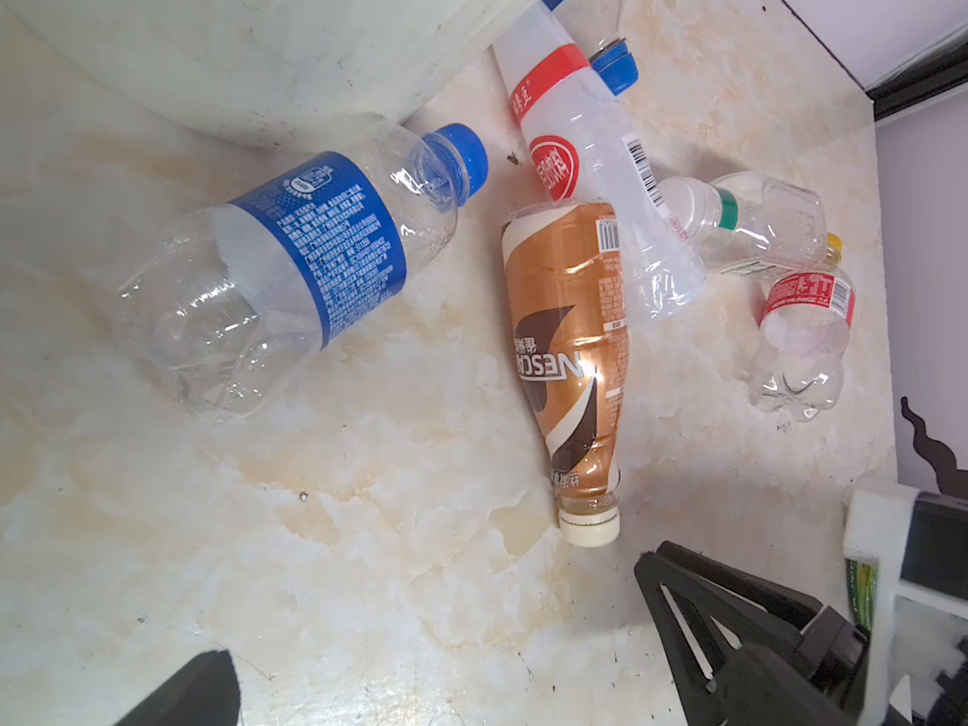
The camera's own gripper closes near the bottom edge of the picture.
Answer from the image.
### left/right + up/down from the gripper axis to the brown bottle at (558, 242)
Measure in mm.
You'd move 41mm to the right and 36mm up.

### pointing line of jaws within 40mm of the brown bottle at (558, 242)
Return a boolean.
False

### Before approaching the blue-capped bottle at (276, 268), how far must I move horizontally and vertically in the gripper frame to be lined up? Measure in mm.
It's 60mm to the left and 47mm up.

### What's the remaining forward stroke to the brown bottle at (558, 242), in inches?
Approximately 7.1in.

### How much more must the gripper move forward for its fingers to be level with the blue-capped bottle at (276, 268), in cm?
I'd say 9.7cm.

